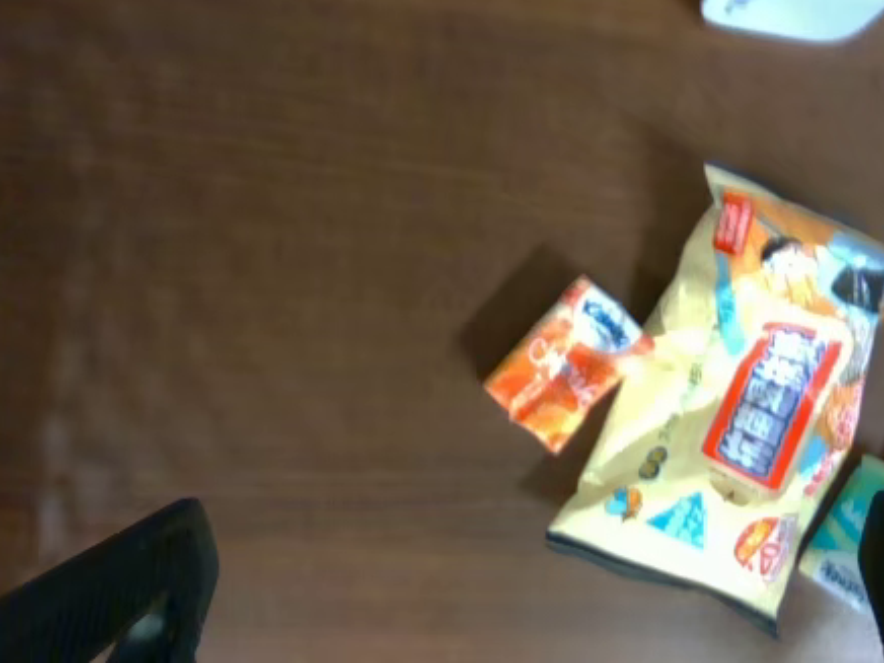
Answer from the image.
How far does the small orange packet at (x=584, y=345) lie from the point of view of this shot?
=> 12.7 inches
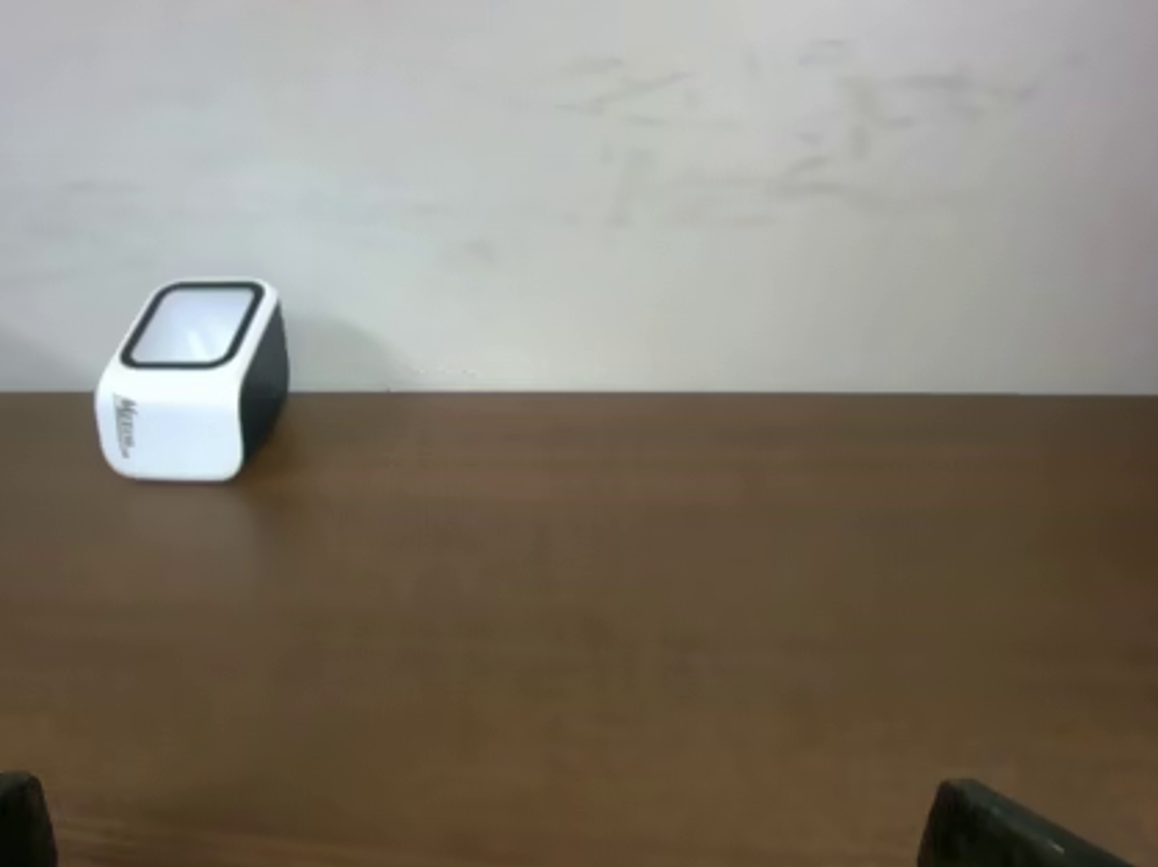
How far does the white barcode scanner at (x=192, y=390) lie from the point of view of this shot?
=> 20.0 inches
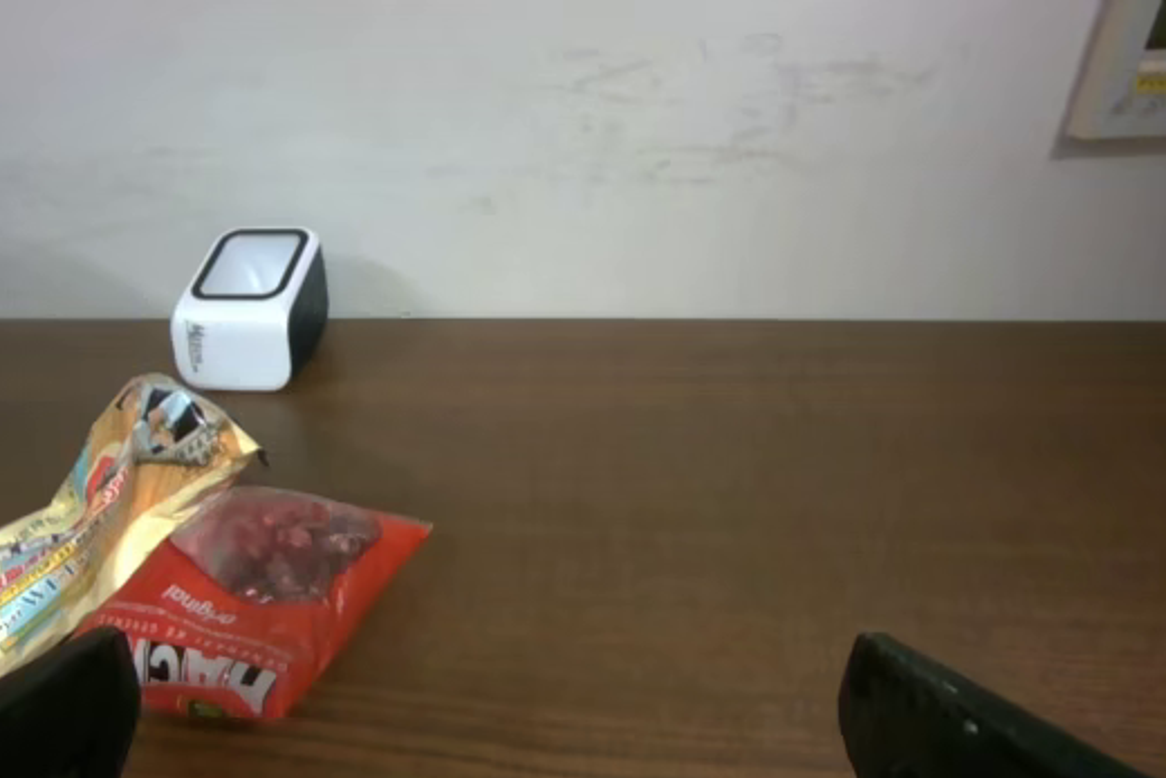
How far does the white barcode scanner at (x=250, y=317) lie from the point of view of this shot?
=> 20.0 inches
